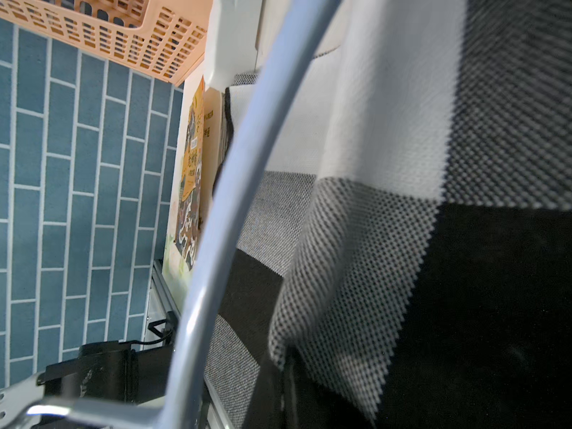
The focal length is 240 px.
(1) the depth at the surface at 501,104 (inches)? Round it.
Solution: I'd estimate 3 inches.
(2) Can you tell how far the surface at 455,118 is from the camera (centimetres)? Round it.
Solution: Approximately 8 centimetres.
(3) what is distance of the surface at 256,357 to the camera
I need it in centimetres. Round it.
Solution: Looks like 20 centimetres.
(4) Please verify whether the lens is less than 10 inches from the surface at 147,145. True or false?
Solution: false
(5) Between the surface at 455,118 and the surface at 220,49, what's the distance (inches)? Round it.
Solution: It's about 9 inches.
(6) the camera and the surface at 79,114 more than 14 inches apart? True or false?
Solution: true
